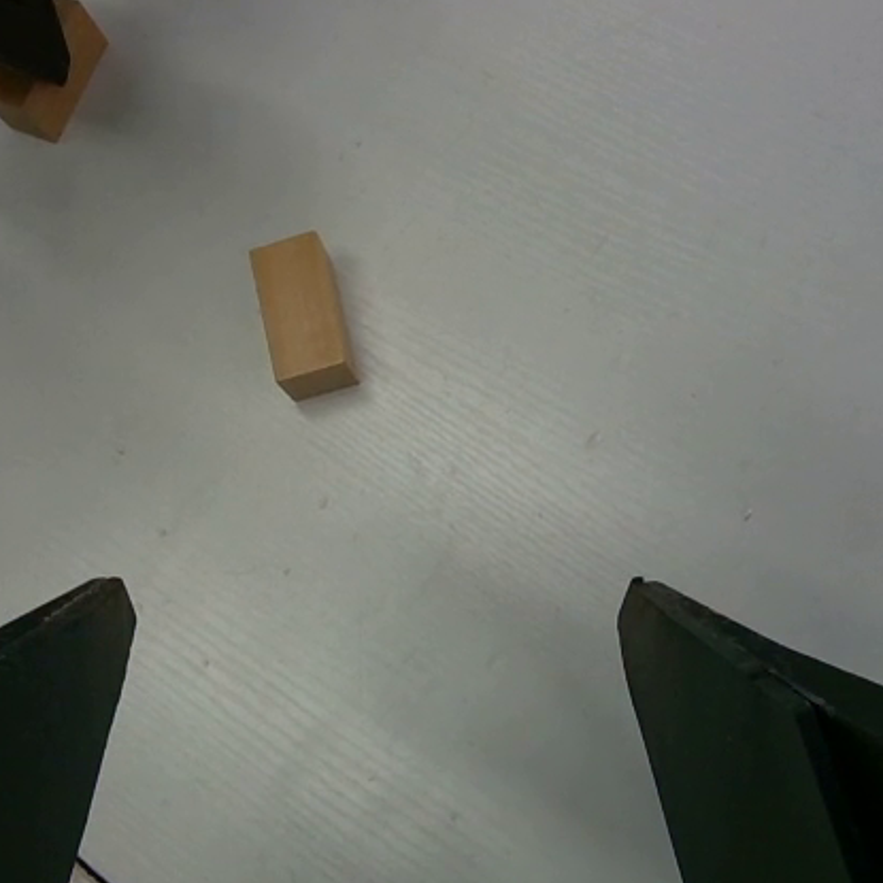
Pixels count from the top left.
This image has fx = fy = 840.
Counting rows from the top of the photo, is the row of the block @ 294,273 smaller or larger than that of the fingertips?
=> smaller
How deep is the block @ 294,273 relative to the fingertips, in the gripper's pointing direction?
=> around 157mm
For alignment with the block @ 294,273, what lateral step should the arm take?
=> 26mm left
